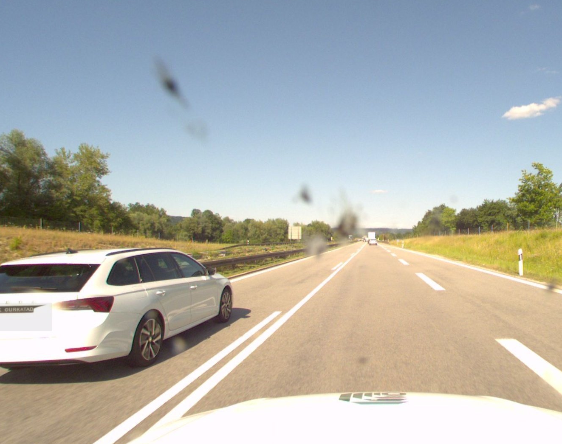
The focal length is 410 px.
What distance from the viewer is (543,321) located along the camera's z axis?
21.2 ft

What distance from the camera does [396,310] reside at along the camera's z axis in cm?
837

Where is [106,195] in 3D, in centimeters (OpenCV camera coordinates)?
(-2576, -386, 7141)

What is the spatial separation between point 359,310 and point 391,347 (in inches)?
121

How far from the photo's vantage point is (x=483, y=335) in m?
5.69

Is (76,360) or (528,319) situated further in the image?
(528,319)

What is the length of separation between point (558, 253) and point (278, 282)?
14.7 meters

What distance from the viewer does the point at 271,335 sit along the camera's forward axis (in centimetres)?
676

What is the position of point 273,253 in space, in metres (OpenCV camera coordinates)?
(-0.19, 2.00, 26.84)

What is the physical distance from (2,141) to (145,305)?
67622 millimetres

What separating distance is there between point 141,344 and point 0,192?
58.5 meters

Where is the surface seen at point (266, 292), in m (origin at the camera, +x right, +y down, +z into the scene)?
(-0.28, 2.08, 12.44)

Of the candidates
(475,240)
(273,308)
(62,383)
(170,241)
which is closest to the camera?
(62,383)

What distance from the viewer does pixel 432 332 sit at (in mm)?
6190

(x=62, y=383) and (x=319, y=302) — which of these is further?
(x=319, y=302)

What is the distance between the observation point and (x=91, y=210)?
67.1 metres

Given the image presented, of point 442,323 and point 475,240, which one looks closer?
point 442,323

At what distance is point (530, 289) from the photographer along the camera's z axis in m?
10.5

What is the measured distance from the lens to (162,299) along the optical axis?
19.4ft

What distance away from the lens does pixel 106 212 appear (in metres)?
73.5

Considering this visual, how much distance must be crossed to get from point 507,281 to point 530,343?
8.68 metres

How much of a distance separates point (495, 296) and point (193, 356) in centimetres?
756

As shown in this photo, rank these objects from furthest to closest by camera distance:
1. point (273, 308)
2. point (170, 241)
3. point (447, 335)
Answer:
point (170, 241), point (273, 308), point (447, 335)
